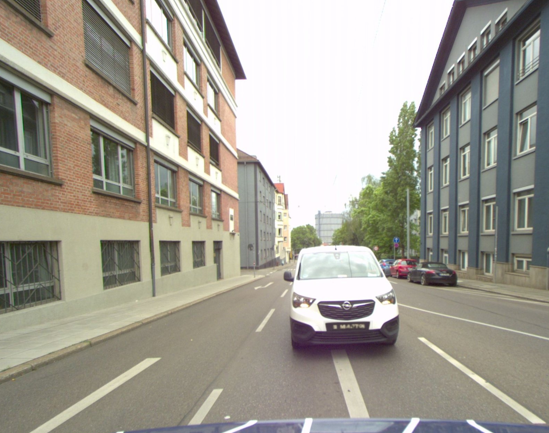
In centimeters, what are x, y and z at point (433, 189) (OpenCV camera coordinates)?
(1397, -238, 2679)

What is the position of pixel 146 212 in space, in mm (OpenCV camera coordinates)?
(-4986, -62, 13439)

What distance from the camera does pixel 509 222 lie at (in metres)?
15.3

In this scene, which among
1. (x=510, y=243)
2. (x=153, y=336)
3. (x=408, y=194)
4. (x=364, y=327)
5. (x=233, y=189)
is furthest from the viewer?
(x=408, y=194)

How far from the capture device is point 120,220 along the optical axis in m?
11.6

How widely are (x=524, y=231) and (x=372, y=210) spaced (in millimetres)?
33933

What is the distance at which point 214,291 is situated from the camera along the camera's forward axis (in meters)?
16.4

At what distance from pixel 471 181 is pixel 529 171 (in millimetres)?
5118

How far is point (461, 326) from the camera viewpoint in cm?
672

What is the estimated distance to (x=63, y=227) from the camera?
9.04m

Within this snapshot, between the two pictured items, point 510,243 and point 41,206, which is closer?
point 41,206

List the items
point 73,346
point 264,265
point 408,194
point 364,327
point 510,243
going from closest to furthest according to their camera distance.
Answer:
point 364,327 → point 73,346 → point 510,243 → point 408,194 → point 264,265

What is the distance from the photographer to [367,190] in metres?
50.8

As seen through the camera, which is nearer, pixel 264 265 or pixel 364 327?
pixel 364 327

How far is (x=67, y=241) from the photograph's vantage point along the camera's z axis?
9.11 m

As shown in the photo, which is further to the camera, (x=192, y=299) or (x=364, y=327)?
(x=192, y=299)

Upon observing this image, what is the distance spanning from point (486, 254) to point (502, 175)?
4.84 meters

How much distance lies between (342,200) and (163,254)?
51284mm

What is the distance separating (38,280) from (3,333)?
168 centimetres

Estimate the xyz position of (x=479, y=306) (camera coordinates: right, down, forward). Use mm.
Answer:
(6975, 2995, 9650)

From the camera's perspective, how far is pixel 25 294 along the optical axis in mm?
7896

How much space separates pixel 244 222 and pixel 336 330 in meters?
37.0

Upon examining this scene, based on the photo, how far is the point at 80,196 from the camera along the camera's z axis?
9810mm
